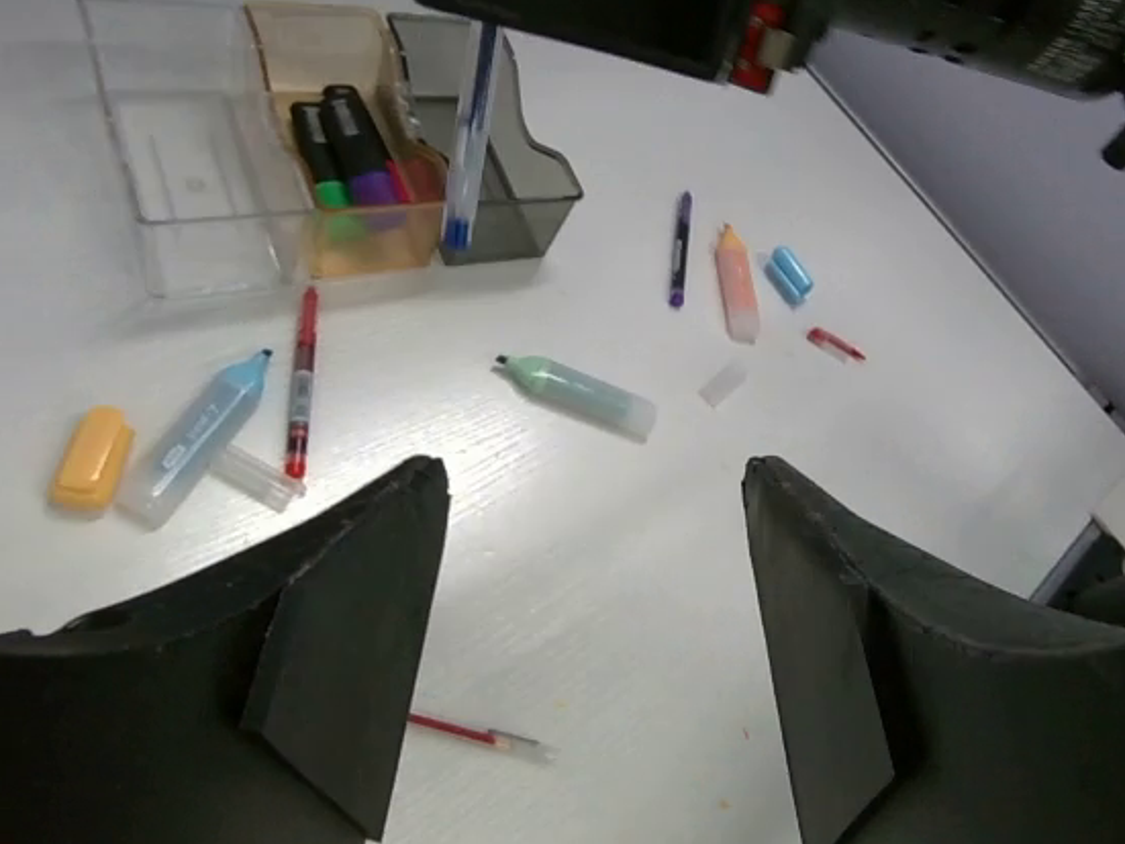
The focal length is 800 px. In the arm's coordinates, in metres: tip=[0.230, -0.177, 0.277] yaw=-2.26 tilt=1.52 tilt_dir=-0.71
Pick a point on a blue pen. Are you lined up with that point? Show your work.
Blue pen: pixel (162, 479)
Spot straight below the gripper: (379, 747)
Gap right in the picture ≈ -0.116 m
Gap up in the picture ≈ 0.100 m
Picture right, in the arm's axes = (cos(yaw), sin(yaw)) = (cos(-2.26), sin(-2.26)) = (-0.636, -0.772)
Picture up, in the arm's axes = (-sin(yaw), cos(yaw)) = (0.772, -0.636)
Move = gap right * picture right + gap up * picture up = -0.116 * (-0.636, -0.772) + 0.100 * (0.772, -0.636) = (0.151, 0.026) m
Target = tip + move = (0.230, -0.177) + (0.151, 0.026) = (0.381, -0.151) m
Distance to move = sqrt(0.151^2 + 0.026^2) = 0.153 m
Lined up (within 0.02 m)? 0.153 >= 0.02, so no
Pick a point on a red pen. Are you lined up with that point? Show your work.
Red pen: pixel (303, 366)
Spot straight below the gripper: (379, 747)
Gap right in the picture ≈ -0.072 m
Gap up in the picture ≈ 0.177 m
Picture right, in the arm's axes = (cos(yaw), sin(yaw)) = (cos(-2.26), sin(-2.26)) = (-0.636, -0.772)
Picture up, in the arm's axes = (-sin(yaw), cos(yaw)) = (0.772, -0.636)
Move = gap right * picture right + gap up * picture up = -0.072 * (-0.636, -0.772) + 0.177 * (0.772, -0.636) = (0.182, -0.057) m
Target = tip + move = (0.230, -0.177) + (0.182, -0.057) = (0.412, -0.234) m
Distance to move = sqrt(0.182^2 + (-0.057)^2) = 0.191 m
Lined up (within 0.02 m)? 0.191 >= 0.02, so no
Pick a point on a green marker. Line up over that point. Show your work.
Green marker: pixel (562, 387)
Spot straight below the gripper: (379, 747)
Gap right in the picture ≈ 0.070 m
Gap up in the picture ≈ 0.201 m
Picture right, in the arm's axes = (cos(yaw), sin(yaw)) = (cos(-2.26), sin(-2.26)) = (-0.636, -0.772)
Picture up, in the arm's axes = (-sin(yaw), cos(yaw)) = (0.772, -0.636)
Move = gap right * picture right + gap up * picture up = 0.070 * (-0.636, -0.772) + 0.201 * (0.772, -0.636) = (0.111, -0.182) m
Target = tip + move = (0.230, -0.177) + (0.111, -0.182) = (0.341, -0.359) m
Distance to move = sqrt(0.111^2 + (-0.182)^2) = 0.213 m
Lined up to begin with (within 0.02 m)? 0.213 >= 0.02, so no
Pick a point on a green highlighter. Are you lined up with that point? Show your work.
Green highlighter: pixel (307, 127)
Spot straight below the gripper: (379, 747)
Gap right in the picture ≈ -0.108 m
Gap up in the picture ≈ 0.343 m
Picture right, in the arm's axes = (cos(yaw), sin(yaw)) = (cos(-2.26), sin(-2.26)) = (-0.636, -0.772)
Picture up, in the arm's axes = (-sin(yaw), cos(yaw)) = (0.772, -0.636)
Move = gap right * picture right + gap up * picture up = -0.108 * (-0.636, -0.772) + 0.343 * (0.772, -0.636) = (0.333, -0.135) m
Target = tip + move = (0.230, -0.177) + (0.333, -0.135) = (0.563, -0.312) m
Distance to move = sqrt(0.333^2 + (-0.135)^2) = 0.359 m
Lined up (within 0.02 m)? 0.359 >= 0.02, so no
